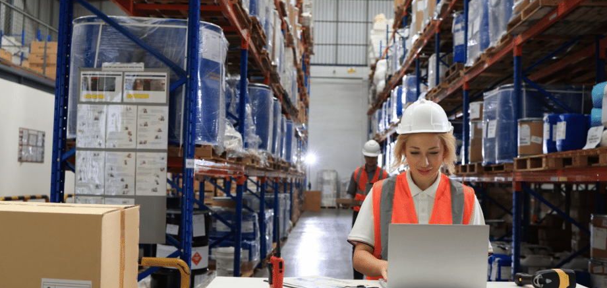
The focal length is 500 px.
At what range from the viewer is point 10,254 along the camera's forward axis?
1.74 meters

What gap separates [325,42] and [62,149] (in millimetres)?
22004

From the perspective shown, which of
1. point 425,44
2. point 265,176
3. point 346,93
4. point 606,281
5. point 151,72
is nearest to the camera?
point 151,72

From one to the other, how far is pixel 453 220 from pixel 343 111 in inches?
841

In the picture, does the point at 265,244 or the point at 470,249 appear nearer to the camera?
the point at 470,249

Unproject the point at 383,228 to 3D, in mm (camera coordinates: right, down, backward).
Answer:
(405, 423, -2532)

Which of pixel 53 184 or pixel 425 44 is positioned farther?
pixel 425 44

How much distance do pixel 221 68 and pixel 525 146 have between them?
3192mm

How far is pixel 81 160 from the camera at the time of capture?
3603mm

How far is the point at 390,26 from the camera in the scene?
59.3 feet

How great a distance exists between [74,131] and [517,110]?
4.36m

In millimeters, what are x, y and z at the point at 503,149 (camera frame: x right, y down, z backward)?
(2244, 63, -5606)

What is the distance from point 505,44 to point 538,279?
166 inches

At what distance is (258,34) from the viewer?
6.24 m

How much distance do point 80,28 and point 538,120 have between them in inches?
167

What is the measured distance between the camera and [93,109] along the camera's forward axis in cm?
361

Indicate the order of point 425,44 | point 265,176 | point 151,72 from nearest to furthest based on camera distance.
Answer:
point 151,72 < point 265,176 < point 425,44

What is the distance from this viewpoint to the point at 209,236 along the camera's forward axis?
6577 millimetres

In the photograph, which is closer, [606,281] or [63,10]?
[63,10]

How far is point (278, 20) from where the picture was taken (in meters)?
7.80

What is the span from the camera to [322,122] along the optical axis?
2370cm

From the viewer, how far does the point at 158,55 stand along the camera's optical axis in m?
3.61

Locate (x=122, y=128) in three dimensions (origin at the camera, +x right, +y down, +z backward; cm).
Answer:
(-127, -11, -357)
